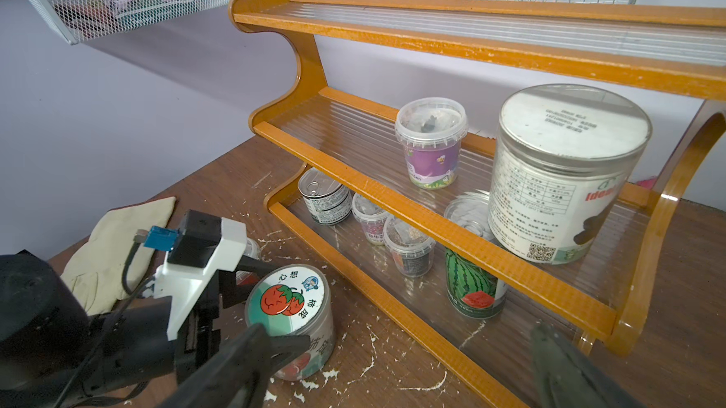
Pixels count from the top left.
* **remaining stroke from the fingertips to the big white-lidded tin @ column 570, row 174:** 8.3 centimetres.
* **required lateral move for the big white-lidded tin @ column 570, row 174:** Right.
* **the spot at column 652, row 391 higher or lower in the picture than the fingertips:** Lower.
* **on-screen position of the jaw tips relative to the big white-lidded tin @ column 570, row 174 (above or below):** Below.
